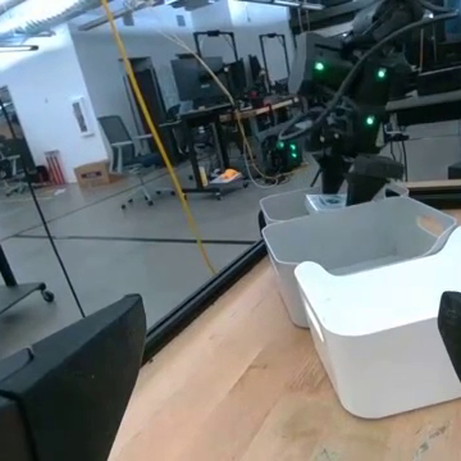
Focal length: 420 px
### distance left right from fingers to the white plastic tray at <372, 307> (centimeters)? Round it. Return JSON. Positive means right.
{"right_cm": 10}

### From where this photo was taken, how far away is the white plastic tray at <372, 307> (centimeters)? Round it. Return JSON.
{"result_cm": 39}

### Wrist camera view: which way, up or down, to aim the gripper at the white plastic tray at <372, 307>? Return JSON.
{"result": "down"}

